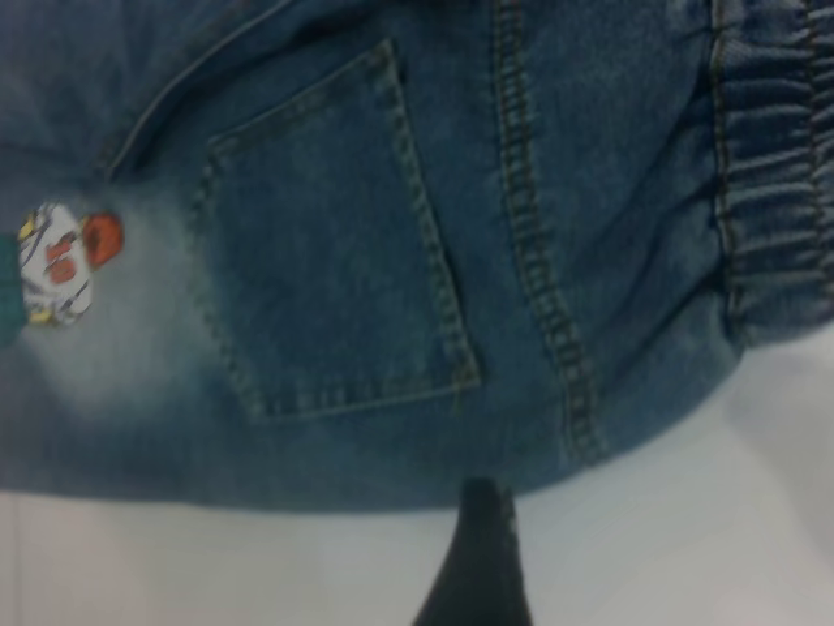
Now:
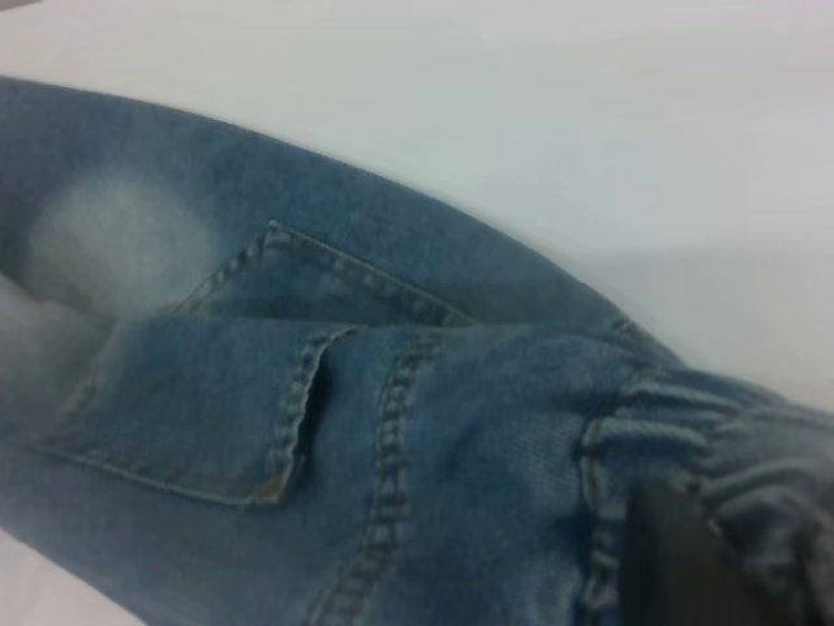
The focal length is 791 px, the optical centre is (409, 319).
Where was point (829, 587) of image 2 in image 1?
on the gripper
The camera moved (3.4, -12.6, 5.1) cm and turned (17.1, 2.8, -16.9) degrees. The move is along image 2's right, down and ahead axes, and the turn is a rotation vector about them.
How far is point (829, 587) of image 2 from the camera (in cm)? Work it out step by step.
Match in image 1: it moves with the camera, so can't triangulate
Depth by eye ≈ 10.9 cm
